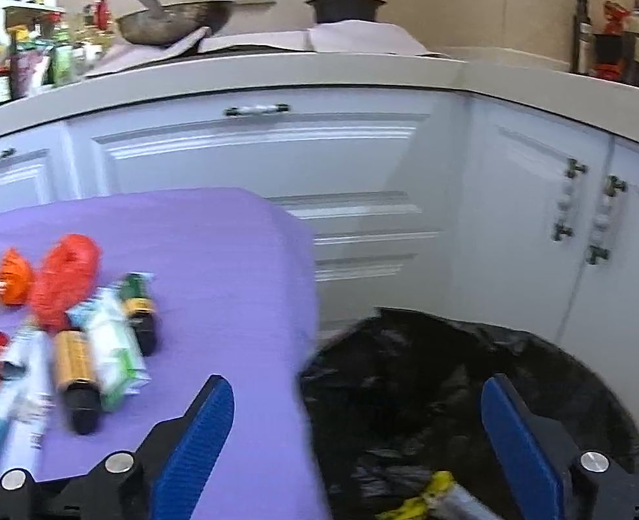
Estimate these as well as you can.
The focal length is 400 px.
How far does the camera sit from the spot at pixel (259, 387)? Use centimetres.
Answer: It's about 19.9 cm away.
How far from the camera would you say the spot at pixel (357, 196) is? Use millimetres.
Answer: 816 mm.
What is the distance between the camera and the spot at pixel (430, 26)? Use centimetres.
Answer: 111.1 cm, roughly.
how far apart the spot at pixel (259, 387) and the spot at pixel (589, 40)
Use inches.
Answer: Around 39.6 in.
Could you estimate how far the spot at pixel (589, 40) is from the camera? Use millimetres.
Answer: 685 mm, roughly.
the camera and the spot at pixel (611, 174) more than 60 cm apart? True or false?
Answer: False
